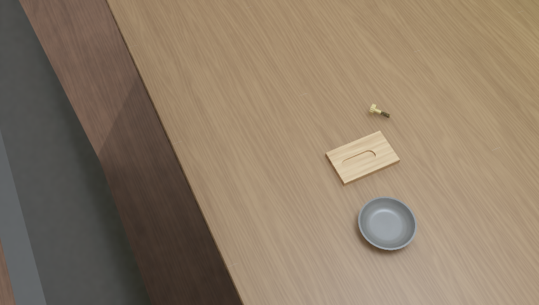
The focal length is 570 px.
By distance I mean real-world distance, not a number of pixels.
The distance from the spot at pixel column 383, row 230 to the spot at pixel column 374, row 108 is 0.22 meters.
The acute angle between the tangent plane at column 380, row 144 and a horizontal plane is 0°.
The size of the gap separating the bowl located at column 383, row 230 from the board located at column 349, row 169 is 0.05 meters.
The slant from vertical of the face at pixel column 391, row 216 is 89°.
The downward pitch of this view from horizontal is 58°.
